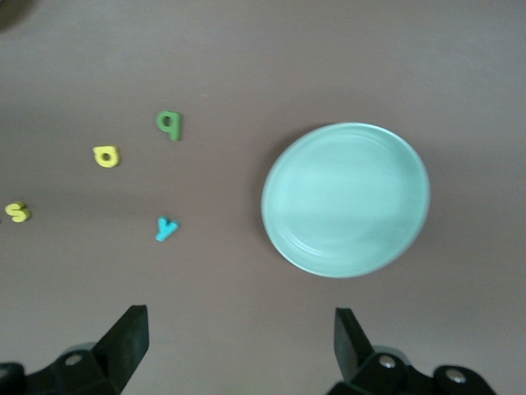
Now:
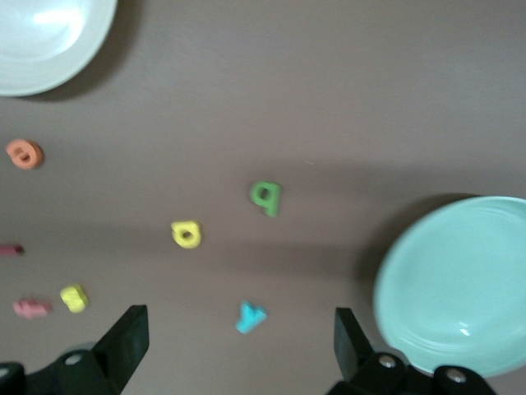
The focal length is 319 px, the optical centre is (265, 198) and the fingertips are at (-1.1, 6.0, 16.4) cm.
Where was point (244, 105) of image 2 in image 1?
[145, 43]
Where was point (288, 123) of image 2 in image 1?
[183, 60]
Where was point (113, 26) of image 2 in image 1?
out of view
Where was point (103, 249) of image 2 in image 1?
[38, 170]
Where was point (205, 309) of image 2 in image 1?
[129, 222]
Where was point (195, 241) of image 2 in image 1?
[113, 161]
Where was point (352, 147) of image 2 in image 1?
[239, 81]
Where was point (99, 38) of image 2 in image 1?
out of view
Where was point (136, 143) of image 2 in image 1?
[56, 76]
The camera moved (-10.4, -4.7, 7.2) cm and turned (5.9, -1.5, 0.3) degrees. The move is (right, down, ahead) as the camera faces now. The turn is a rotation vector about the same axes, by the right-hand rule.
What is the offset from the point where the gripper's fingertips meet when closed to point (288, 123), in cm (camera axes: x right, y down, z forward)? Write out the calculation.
In image 1: (183, 60)
Lens distortion: small
With the camera's turn undone = (183, 60) rotated by (-5.9, 1.5, -0.3) degrees = (194, 99)
Shift in x = 194 - 288 = -94 px
Pixels from centre = 194 - 265 = -71 px
Depth = (focal length * move right - pixels from centre * move ahead) / shift = (319 * (-10.4) - (-71) * 7.2) / (-94) = (-3317.6 - (-511.2)) / (-94) = -2806.4 / (-94) = 29.9 cm
Right of the camera = (x - centre x) * depth / focal length = (288 - 265) * 29.9 / 319 = 2.2 cm
Down from the camera = (y - centre y) * depth / focal length = (123 - 198) * 29.9 / 319 = -7.0 cm
From the fingertips = (right, down, depth) - fingertips = (2.2, -7.0, 29.9) - (-1.1, 6.0, 16.4) = (3.3, -13.0, 13.5) cm
Between the fingers? no
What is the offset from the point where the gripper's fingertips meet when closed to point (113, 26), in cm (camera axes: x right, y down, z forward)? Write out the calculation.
In image 1: out of view, so can't triangulate
Depth ~ 27.4 cm
Right of the camera ~ -13.2 cm
Down from the camera ~ -15.0 cm
From the fingertips = (right, down, depth) - fingertips = (-13.2, -15.0, 27.4) - (-1.1, 6.0, 16.4) = (-12.1, -21.0, 11.0) cm
Between the fingers? no
